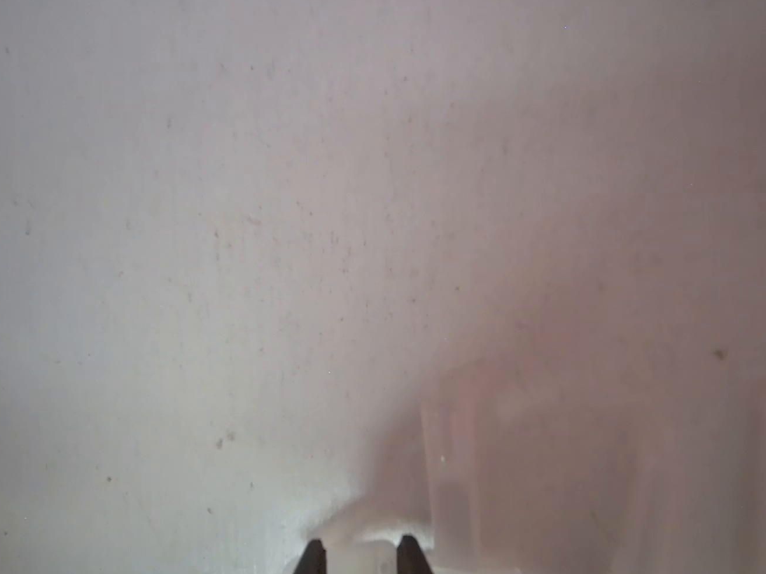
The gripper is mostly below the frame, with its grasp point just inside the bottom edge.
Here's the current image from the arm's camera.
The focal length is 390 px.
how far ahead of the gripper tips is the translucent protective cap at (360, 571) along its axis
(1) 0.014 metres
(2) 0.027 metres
(1) 0.014 metres
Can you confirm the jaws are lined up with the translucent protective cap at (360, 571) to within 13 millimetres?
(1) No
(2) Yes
(1) No
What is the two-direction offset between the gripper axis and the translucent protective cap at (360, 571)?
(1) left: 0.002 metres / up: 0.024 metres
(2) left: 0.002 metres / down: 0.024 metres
(2) left: 0.002 metres / down: 0.024 metres
